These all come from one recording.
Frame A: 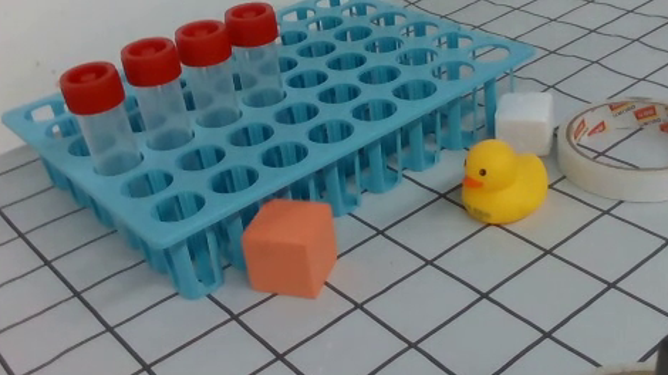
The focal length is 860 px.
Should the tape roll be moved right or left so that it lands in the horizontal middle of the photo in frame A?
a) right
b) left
b)

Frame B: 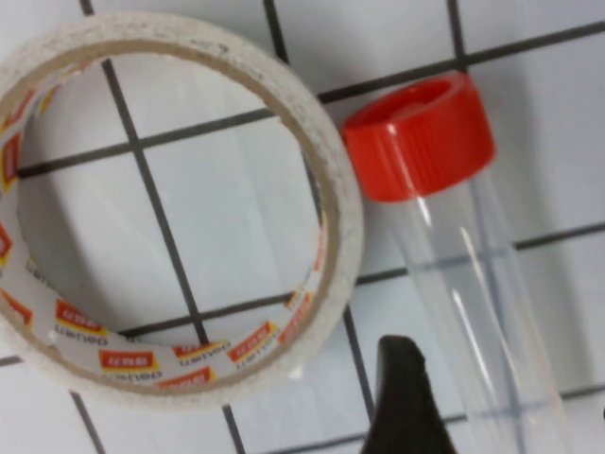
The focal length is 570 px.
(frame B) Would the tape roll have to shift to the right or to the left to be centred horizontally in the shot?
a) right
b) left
a)

